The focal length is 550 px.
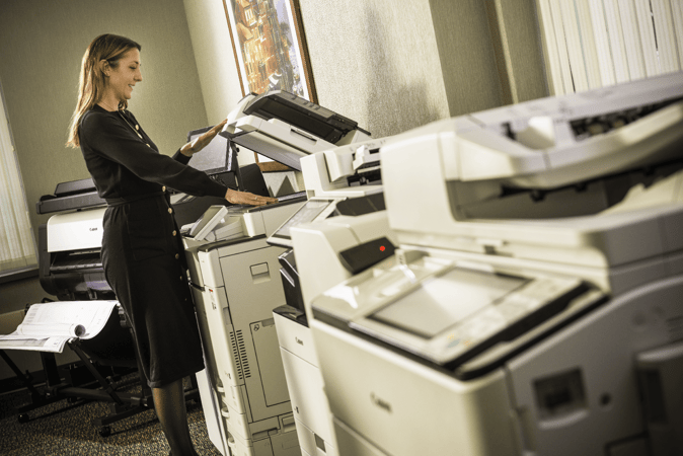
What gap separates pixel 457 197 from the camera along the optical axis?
2.95ft

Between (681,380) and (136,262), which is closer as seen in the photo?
(681,380)

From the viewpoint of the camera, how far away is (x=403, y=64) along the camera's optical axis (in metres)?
2.03

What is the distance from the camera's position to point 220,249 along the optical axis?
1926 millimetres

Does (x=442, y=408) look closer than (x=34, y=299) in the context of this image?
Yes

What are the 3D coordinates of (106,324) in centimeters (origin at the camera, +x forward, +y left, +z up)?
(321, 136, -56)

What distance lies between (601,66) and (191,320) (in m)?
1.61

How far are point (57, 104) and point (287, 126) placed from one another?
9.98 feet

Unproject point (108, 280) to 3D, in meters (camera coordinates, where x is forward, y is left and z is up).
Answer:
(2.05, 0.87, -0.19)

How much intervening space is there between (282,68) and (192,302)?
1.54m

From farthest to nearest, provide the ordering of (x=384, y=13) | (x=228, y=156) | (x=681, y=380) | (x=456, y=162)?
1. (x=228, y=156)
2. (x=384, y=13)
3. (x=456, y=162)
4. (x=681, y=380)

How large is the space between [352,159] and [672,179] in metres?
0.91

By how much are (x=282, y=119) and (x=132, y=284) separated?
793 millimetres

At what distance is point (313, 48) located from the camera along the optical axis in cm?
276

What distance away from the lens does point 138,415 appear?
3043 mm

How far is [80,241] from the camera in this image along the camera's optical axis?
10.6ft

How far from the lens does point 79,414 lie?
3.22 m

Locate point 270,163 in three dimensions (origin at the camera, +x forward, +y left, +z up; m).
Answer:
(3.03, 0.39, 0.35)

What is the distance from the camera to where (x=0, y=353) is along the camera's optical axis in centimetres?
334

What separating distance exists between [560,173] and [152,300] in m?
1.60

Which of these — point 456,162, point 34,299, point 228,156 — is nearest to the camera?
point 456,162

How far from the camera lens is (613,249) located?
664mm

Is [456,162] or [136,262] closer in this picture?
[456,162]
